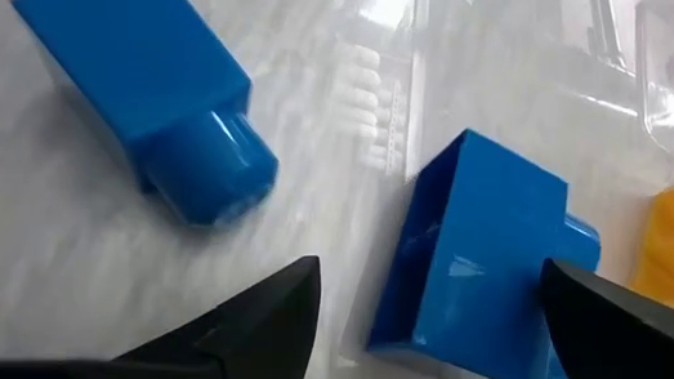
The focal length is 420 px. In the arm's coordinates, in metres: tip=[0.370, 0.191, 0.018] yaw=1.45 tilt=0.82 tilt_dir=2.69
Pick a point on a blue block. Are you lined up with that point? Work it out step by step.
Blue block: at (485, 268)
Going straight down, the gripper lands at: (433, 282)
Error right in the picture ≈ 0.010 m
Error up in the picture ≈ 0.002 m
Picture right, in the arm's axes = (cos(yaw), sin(yaw)) = (cos(1.45), sin(1.45)) = (0.121, 0.993)
Picture up, in the arm's axes = (-sin(yaw), cos(yaw)) = (-0.993, 0.121)
Move = error right × picture right + error up × picture up = 0.010 × (0.121, 0.993) + 0.002 × (-0.993, 0.121) = (-0.001, 0.010) m
Target = tip + move = (0.370, 0.191) + (-0.001, 0.010) = (0.369, 0.201) m
Length of the move = √((-0.001)² + 0.010²) = 0.010 m
Lined up (within 0.02 m)? 0.010 < 0.02, so yes
